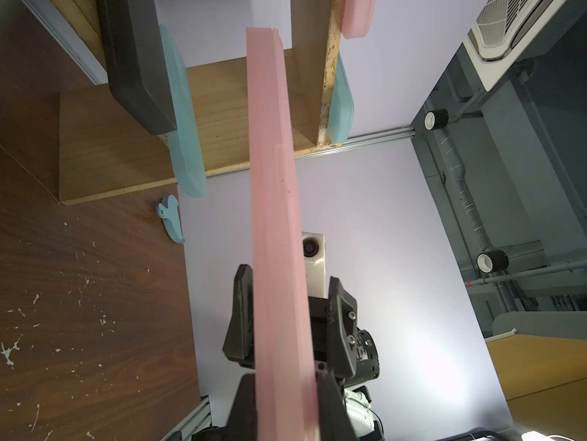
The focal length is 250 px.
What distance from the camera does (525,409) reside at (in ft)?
3.118

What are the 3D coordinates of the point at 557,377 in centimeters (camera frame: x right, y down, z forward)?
(116.0, 64.2, 100.4)

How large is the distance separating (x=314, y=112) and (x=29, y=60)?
453 millimetres

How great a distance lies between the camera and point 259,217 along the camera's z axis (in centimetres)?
10.4

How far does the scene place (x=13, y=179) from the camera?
1.115 ft

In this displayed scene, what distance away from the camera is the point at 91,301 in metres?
0.409

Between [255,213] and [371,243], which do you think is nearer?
[255,213]

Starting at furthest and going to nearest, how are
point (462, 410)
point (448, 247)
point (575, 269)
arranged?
point (575, 269), point (448, 247), point (462, 410)

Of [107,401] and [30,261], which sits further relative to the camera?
[107,401]

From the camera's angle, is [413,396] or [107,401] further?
[413,396]

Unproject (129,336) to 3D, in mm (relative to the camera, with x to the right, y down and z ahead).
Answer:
(-319, 212, 475)

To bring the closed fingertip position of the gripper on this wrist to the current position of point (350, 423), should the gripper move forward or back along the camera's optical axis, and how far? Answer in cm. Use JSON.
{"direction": "back", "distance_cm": 2.7}

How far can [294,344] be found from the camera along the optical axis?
8.2cm

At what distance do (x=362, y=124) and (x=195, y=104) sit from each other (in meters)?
0.658

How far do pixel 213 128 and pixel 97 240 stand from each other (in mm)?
285

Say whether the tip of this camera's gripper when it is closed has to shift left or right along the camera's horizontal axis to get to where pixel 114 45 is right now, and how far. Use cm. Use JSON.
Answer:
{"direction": "left", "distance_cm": 15.1}

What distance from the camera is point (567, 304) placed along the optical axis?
1.525 metres

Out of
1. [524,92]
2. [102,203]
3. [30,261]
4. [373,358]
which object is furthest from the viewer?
[524,92]

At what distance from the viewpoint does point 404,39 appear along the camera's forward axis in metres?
0.665

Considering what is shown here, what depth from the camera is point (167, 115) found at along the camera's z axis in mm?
256

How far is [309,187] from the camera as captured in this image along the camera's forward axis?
0.935 m

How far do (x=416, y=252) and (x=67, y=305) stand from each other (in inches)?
35.81

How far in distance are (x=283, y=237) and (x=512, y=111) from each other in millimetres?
2386

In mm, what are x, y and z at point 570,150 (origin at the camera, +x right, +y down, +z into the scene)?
(1779, -420, 1580)

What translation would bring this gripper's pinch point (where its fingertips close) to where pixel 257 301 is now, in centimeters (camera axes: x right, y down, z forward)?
(-1.6, -2.9, 0.0)

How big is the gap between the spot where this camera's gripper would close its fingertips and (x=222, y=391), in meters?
0.797

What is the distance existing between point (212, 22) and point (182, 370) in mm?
765
